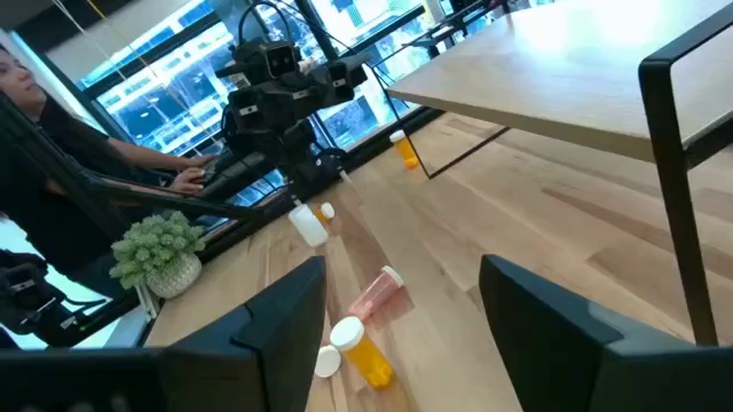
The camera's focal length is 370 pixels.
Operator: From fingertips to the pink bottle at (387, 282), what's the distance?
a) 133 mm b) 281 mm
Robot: b
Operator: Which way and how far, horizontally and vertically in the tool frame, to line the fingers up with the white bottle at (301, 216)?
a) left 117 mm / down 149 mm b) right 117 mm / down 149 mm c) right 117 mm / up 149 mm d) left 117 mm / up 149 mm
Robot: a
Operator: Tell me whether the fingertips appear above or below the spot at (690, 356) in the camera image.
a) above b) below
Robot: a
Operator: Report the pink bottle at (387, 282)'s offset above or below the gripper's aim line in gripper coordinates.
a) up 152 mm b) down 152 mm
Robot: b
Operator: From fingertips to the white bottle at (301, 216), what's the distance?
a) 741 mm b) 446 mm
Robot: b
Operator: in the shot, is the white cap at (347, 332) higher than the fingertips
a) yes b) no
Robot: b
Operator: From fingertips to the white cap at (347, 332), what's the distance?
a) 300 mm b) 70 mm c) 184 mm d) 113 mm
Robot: c
